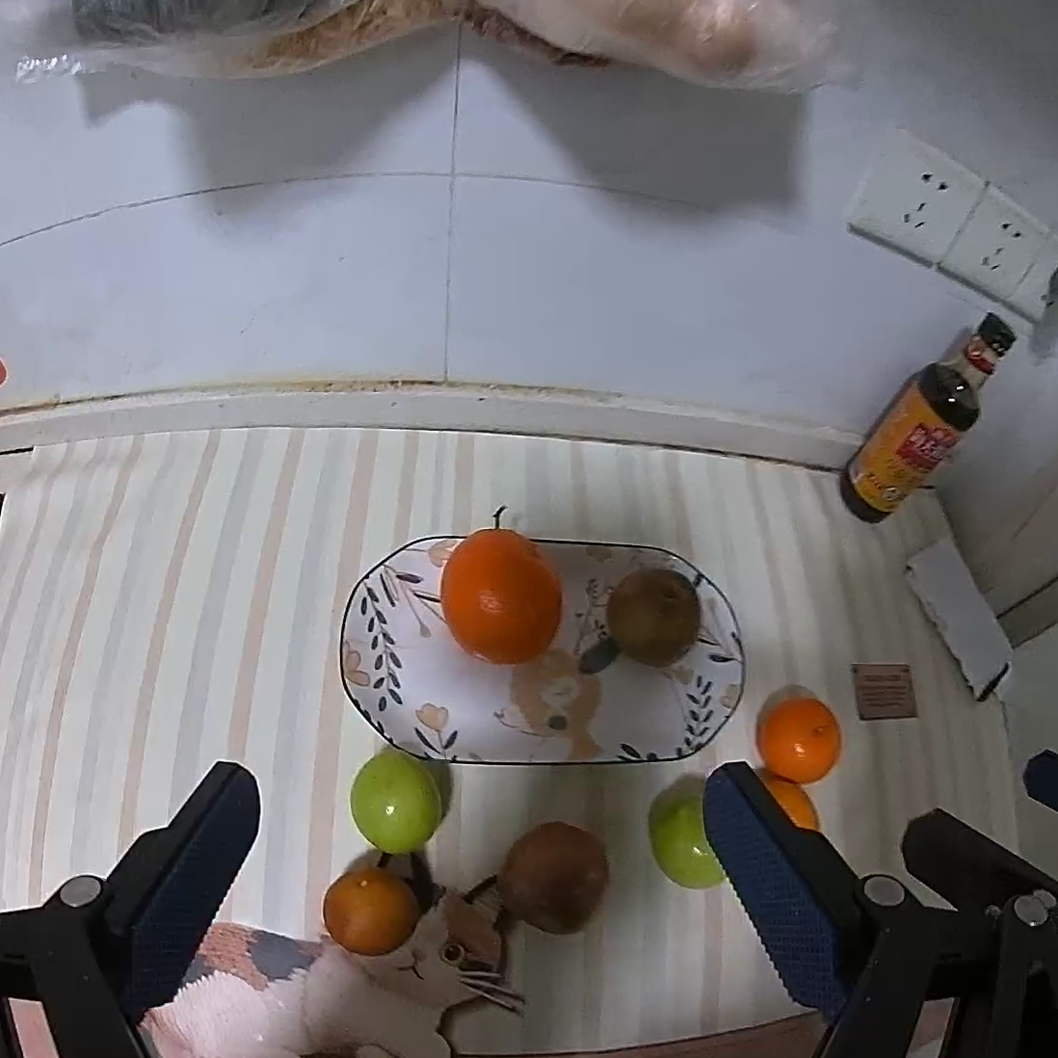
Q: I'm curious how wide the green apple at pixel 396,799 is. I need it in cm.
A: ~5.4 centimeters
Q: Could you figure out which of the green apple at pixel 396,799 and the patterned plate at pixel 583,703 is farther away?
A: The patterned plate
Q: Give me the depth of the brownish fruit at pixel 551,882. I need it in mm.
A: ~297 millimeters
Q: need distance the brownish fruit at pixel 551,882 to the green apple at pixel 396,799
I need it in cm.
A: ~9.9 centimeters
